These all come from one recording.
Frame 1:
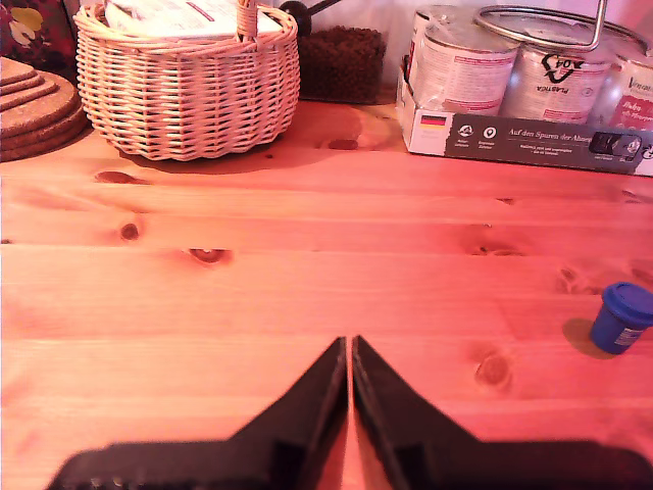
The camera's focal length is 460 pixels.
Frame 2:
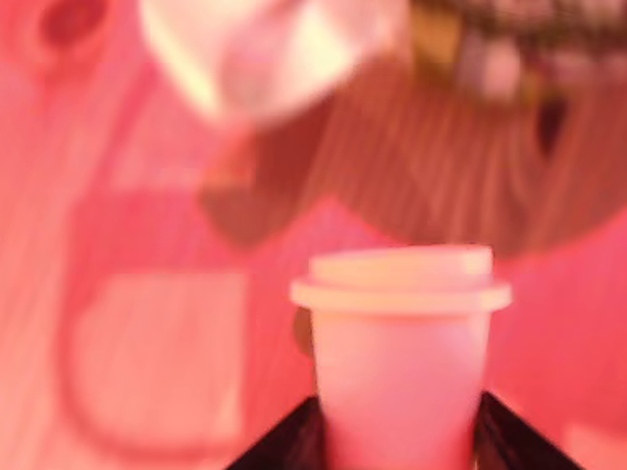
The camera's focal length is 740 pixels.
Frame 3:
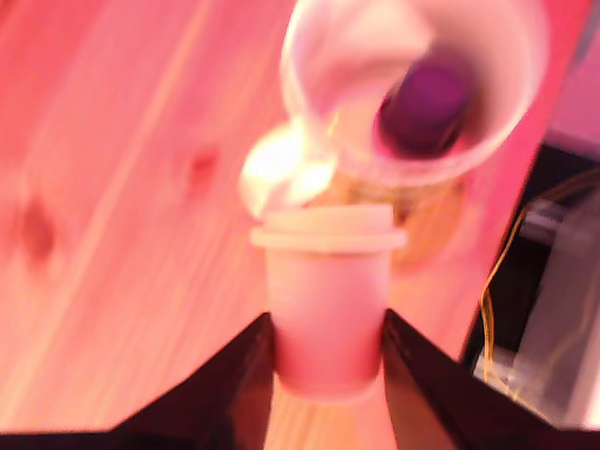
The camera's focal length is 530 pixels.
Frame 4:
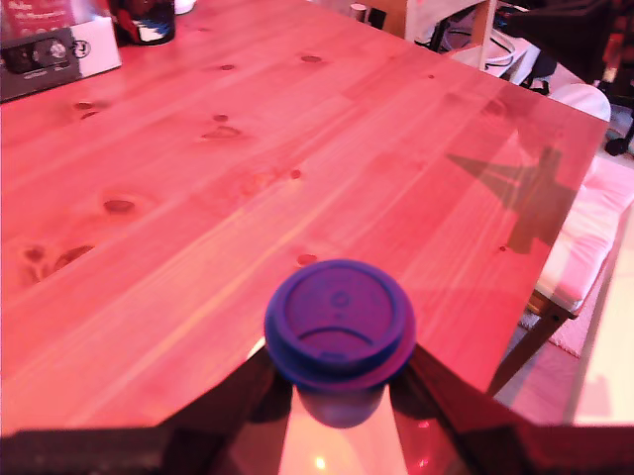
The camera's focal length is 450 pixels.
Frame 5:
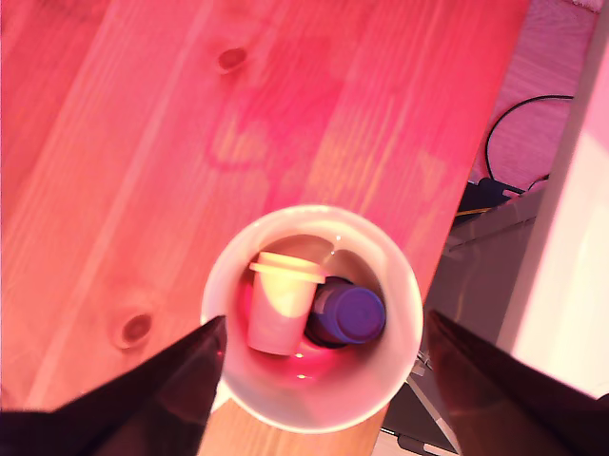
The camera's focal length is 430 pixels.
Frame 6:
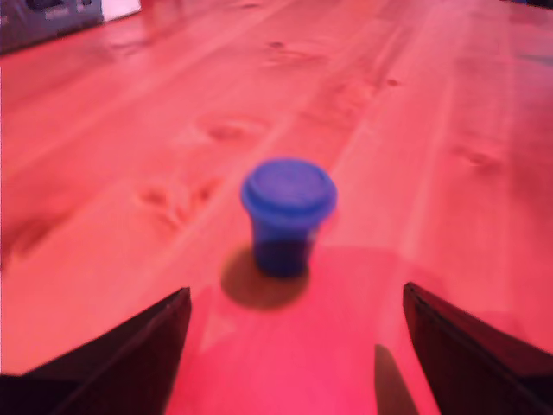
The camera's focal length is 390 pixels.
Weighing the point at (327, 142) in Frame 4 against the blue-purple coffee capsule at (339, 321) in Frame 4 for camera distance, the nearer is the blue-purple coffee capsule at (339, 321) in Frame 4.
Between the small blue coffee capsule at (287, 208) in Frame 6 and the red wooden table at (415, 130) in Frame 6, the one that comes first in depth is the small blue coffee capsule.
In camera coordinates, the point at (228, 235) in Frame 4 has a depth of 34.6 cm.
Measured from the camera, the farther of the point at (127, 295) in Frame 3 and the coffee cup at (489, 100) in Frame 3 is the point at (127, 295) in Frame 3.
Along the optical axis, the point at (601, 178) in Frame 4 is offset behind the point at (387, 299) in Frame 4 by 83.1 cm.
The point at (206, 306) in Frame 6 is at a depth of 14.9 cm.
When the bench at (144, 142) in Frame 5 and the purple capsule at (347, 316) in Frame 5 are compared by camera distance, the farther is the bench.
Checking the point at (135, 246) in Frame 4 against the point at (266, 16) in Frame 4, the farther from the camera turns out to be the point at (266, 16) in Frame 4.
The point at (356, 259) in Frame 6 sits 17.1 cm from the camera.
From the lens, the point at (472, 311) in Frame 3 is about 23.4 cm away.
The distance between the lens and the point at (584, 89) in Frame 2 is 14.6 cm.
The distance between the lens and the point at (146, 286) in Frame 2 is 15.1 cm.
